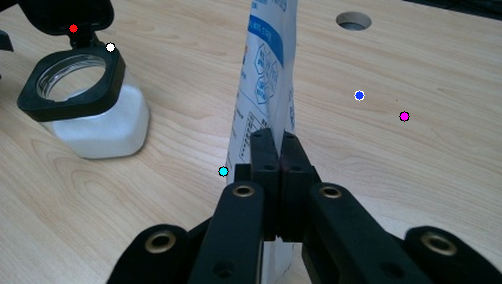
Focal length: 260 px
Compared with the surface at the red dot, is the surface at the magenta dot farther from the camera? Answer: yes
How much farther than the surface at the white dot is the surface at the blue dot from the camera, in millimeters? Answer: 58 mm
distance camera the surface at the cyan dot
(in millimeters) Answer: 245 mm
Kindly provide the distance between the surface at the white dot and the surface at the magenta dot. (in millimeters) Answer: 296 mm
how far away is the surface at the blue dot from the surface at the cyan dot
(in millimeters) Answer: 174 mm
